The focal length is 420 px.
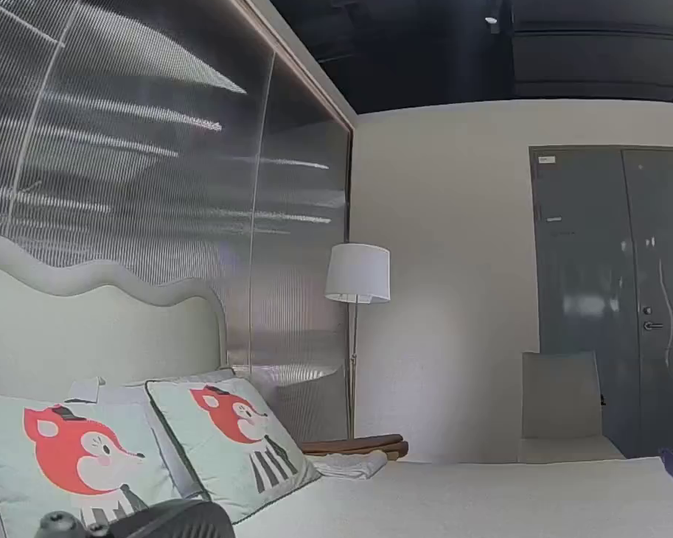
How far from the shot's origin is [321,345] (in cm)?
265.1

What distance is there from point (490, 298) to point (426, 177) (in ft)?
3.423

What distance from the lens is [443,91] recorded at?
3.188m

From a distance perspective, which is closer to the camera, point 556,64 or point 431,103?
point 556,64

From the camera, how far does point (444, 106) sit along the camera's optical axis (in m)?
3.154

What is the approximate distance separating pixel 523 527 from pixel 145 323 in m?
1.235

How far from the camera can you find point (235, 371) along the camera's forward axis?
185.0 cm

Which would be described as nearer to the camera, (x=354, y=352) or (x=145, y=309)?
(x=145, y=309)

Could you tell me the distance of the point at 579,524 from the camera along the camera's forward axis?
65.0 cm

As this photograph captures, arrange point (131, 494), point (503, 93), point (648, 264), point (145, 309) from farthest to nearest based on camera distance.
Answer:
point (503, 93) → point (648, 264) → point (145, 309) → point (131, 494)

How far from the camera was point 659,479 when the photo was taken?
759mm

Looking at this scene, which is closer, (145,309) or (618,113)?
(145,309)

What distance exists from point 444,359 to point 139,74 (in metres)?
2.452

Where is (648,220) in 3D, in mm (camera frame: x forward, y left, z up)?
(2381, -2153, 404)

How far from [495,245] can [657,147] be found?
149.6cm

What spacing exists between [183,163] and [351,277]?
1.075m

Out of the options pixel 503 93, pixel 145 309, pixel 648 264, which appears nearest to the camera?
pixel 145 309

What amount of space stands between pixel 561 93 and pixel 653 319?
6.082ft

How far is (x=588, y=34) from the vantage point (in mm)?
2063

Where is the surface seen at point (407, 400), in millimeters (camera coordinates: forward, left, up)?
(2837, -474, -926)

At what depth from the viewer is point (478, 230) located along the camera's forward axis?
9.426 ft

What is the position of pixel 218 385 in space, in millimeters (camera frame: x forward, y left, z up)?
(1169, 350, -320)

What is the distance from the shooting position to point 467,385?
8.872 feet
